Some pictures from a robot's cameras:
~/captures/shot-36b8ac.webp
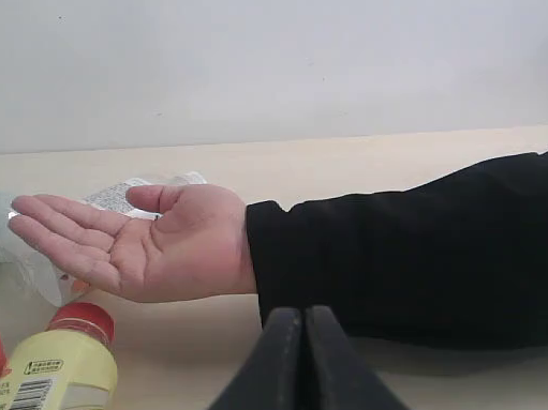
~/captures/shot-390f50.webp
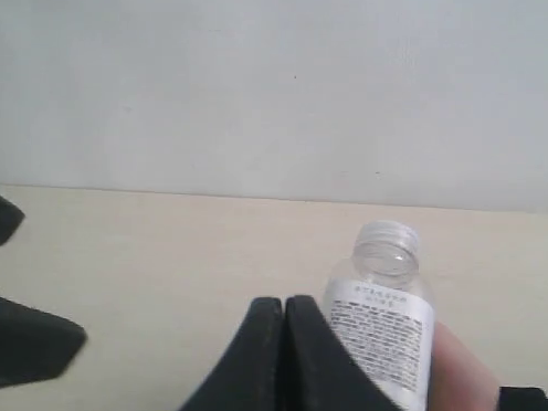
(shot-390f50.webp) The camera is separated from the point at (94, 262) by 63.3 cm.
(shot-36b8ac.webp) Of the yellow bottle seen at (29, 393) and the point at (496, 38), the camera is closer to the yellow bottle seen at (29, 393).
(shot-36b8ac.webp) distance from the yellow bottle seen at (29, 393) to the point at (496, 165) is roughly 28.6 cm
